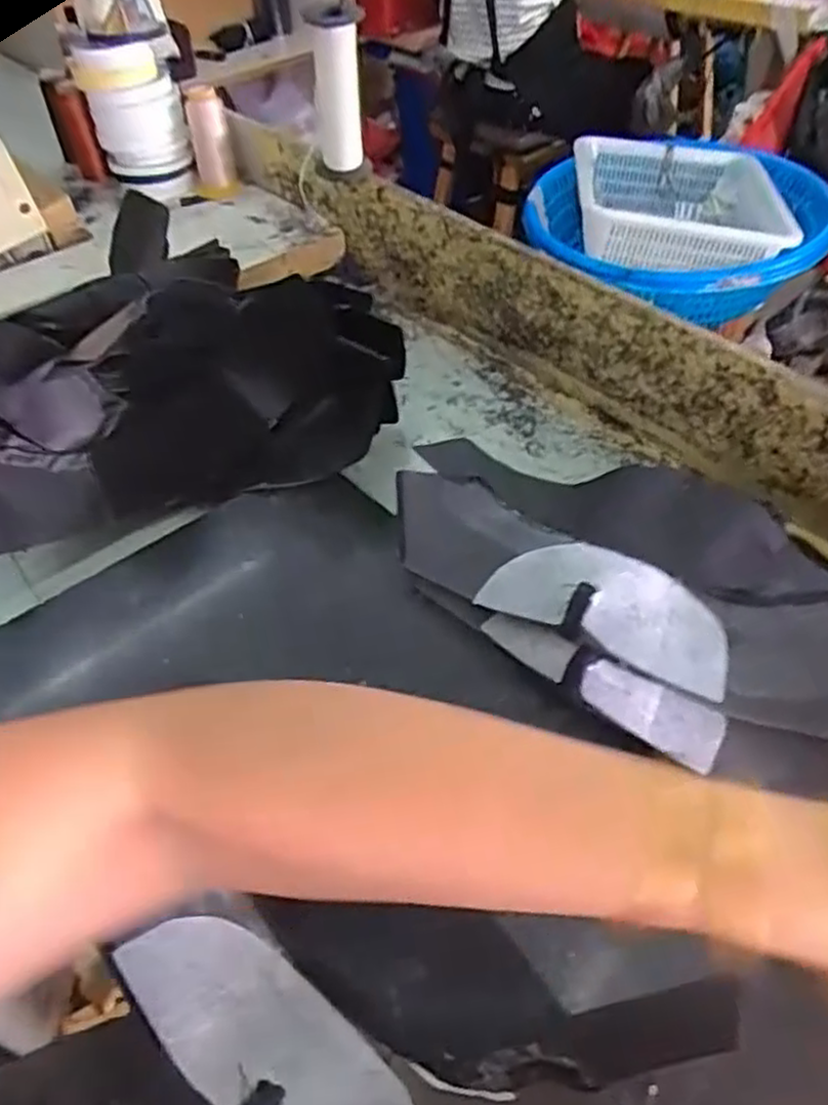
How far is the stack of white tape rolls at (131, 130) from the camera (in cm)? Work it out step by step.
Edge pixels: (108, 45), (170, 201)
Actual span ≈ 22.0 cm
Span in pixels = √((170 - 108)² + (201 - 45)²) = 168 px
Focal length ≈ 760 px
Depth = focal length · actual span / span in pixels = 760 · 22.0 / 168 = 99.5 cm
